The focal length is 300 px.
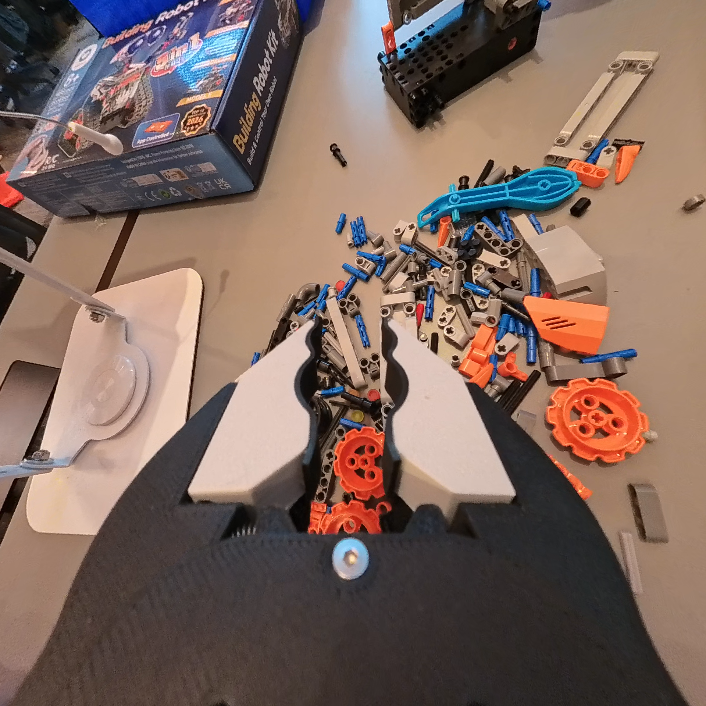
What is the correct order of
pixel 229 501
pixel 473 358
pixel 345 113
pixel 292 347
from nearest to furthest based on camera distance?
pixel 229 501 → pixel 292 347 → pixel 473 358 → pixel 345 113

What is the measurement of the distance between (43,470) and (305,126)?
0.382 metres

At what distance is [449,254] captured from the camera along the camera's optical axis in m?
0.194

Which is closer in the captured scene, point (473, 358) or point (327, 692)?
point (327, 692)

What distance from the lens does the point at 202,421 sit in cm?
8.0

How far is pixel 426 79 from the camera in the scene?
0.226 metres

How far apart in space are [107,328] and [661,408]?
1.378ft

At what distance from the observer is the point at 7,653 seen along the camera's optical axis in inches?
8.96

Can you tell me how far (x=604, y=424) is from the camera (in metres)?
0.145

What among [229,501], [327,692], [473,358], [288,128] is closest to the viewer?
[327,692]

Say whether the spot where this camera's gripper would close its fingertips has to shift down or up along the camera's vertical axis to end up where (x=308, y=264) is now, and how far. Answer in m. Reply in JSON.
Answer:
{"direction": "up", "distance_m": 0.057}

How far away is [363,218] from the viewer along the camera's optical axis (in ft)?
0.782

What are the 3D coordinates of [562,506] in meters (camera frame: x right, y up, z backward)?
(0.043, -0.031, -0.060)

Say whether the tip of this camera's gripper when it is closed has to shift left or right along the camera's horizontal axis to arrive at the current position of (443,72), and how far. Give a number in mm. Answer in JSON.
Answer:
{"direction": "right", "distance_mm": 68}

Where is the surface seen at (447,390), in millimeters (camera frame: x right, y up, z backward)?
(29, -11, -90)

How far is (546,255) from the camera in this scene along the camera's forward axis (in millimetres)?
170

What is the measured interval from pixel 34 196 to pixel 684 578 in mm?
645

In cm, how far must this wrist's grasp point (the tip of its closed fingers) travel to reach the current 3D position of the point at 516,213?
14.1

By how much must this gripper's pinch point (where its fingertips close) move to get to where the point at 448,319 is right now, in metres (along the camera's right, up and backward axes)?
(0.061, 0.006, -0.037)

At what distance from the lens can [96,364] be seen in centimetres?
28.3

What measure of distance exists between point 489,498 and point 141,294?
346 mm

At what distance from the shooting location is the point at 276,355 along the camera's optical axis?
10.6 centimetres

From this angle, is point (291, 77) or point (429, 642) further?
point (291, 77)

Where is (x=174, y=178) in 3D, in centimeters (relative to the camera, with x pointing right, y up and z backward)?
(-17.3, 16.9, -28.7)

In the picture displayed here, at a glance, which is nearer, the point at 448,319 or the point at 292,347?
the point at 292,347

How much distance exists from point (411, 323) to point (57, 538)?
13.13 inches

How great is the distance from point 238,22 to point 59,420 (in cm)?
40.4
